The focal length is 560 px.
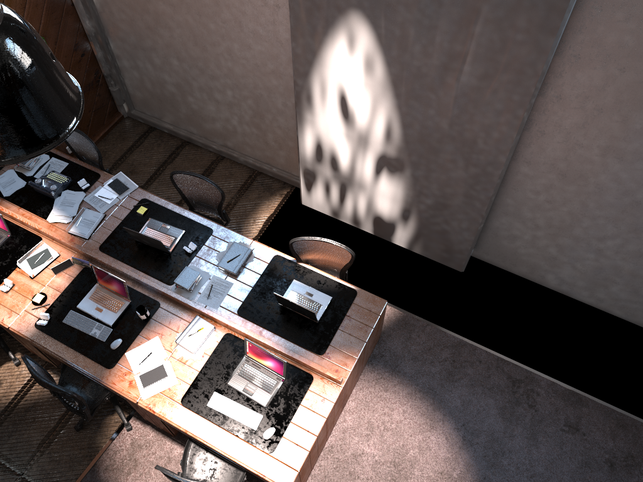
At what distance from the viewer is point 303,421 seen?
14.0 ft

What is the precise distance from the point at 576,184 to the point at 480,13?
1814 mm

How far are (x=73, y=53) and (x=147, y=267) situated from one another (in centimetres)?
276

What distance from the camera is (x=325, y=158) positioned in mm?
5355

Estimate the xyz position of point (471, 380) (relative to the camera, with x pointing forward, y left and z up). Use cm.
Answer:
(520, -140, -130)

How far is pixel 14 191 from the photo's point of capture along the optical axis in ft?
18.1

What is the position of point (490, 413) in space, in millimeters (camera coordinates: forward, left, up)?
(5027, -1528, -1556)

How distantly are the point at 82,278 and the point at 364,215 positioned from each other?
277cm

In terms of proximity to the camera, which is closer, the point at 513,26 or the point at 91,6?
the point at 513,26

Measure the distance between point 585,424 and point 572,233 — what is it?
171 centimetres

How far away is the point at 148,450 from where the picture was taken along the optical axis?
16.0ft

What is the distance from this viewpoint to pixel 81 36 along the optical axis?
239 inches

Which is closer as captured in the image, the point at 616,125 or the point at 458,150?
the point at 616,125

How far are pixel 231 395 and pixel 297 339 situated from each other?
69 centimetres

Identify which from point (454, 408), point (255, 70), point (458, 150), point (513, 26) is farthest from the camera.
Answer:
point (255, 70)

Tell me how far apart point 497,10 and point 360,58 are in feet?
3.70

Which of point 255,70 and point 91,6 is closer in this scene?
point 255,70

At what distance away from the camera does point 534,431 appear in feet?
16.2

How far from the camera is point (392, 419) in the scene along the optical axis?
5.00 metres

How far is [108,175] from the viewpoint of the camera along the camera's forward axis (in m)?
5.64

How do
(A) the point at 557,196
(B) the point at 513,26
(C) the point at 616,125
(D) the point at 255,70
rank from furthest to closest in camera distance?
(D) the point at 255,70
(A) the point at 557,196
(C) the point at 616,125
(B) the point at 513,26

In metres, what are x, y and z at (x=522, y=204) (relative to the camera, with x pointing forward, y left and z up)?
(5.02, -1.81, 0.33)

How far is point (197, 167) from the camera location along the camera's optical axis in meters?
6.66
